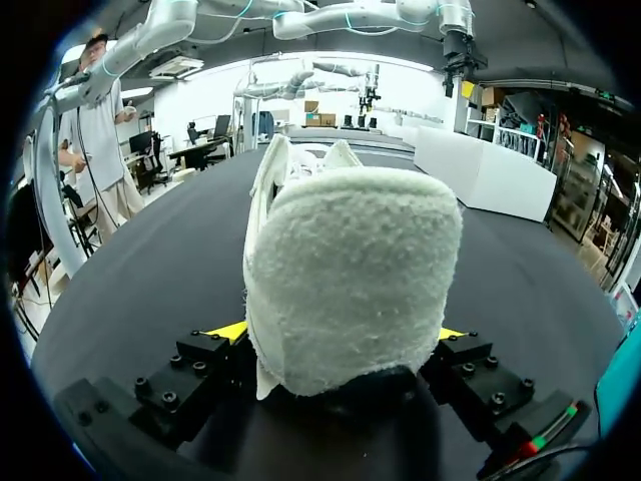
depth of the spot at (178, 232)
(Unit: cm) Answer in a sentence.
Along the camera's viewing axis, the spot at (178, 232) is 22.6cm out.
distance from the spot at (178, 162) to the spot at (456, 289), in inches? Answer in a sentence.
The vector from the spot at (178, 162) to the spot at (456, 289) has a length of 222.2in.
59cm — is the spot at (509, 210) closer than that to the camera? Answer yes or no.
Yes.
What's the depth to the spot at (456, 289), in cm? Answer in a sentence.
The camera is separated from the spot at (456, 289) by 17.4cm.
